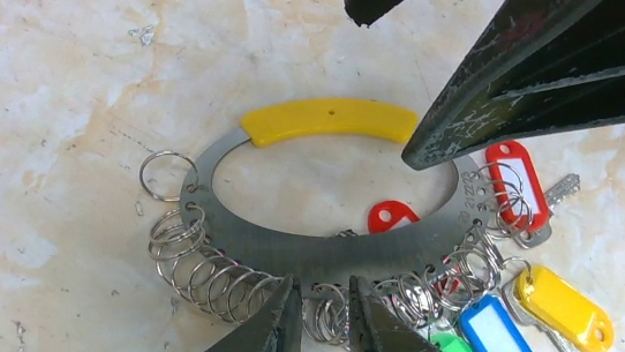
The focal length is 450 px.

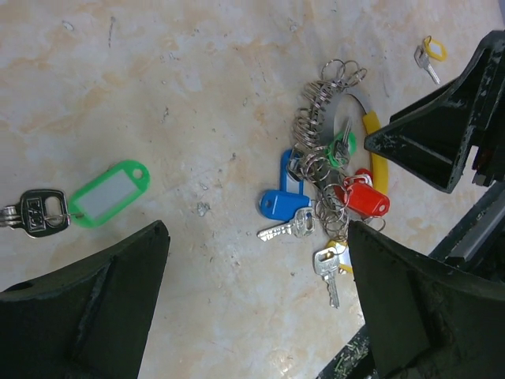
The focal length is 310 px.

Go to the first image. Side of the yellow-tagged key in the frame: right.
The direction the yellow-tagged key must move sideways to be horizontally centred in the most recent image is left.
